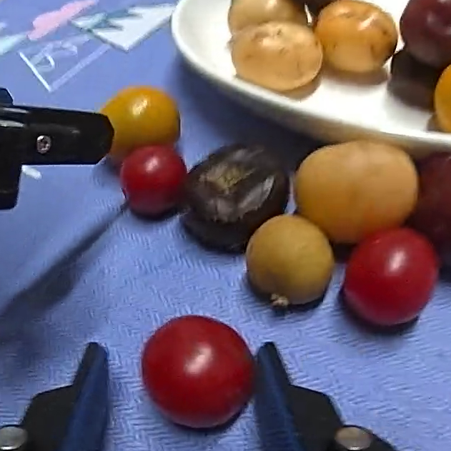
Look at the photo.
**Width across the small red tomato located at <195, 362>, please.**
About 3.1 cm across.

